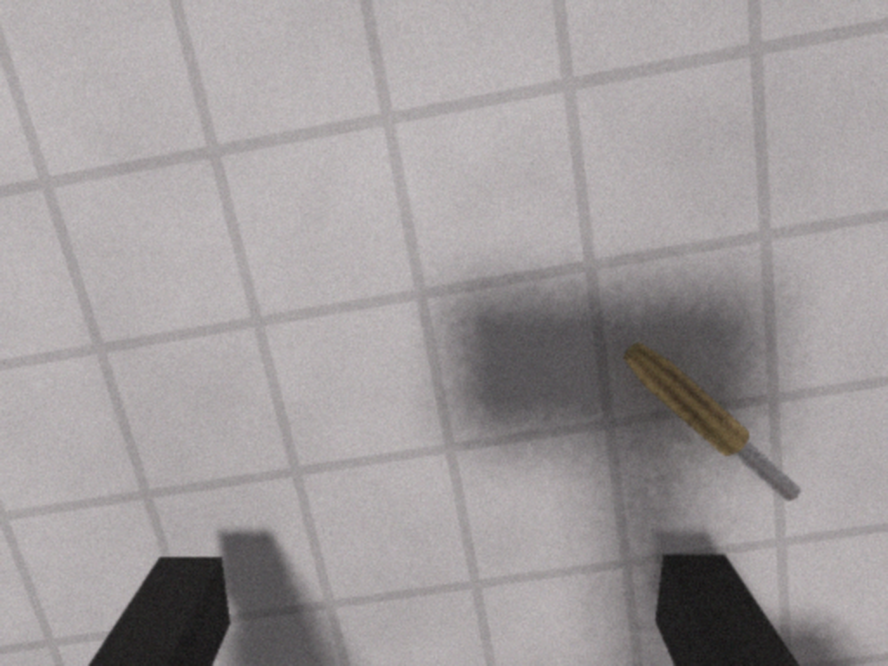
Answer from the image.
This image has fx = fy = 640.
Where do I need to move, side to side and up and down, to be pointing at the plug at pixel (705, 415) (millimeters)? Format: JSON Count right and up as positive.

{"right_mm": 52, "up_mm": 31}

Tell me the sideways distance I'd have to cover to line up with the spot at pixel (838, 536). Report lengths in millimeters. Format: JSON Positive means right.

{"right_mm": 86}

vertical offset of the spot at pixel (547, 441) from the tool axis in the end effector's frame (millimeters)? Format: JSON Count up as positive.

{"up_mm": 21}

how far forward must the claw go to be level with the plug at pixel (705, 415)
Report lengths in millimeters. Format: JSON

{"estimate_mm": 12}

Should you shift left or right to be lined up with the spot at pixel (349, 91)? Format: JSON

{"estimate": "left"}

How far laterally do the gripper fingers have to travel to be aligned with the spot at pixel (547, 441) (millimeters)? Format: JSON Count right as positive.

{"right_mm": 22}

What is the remaining forward travel for the fingers to reach the spot at pixel (547, 441) (millimeters)? Format: JSON

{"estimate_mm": 20}

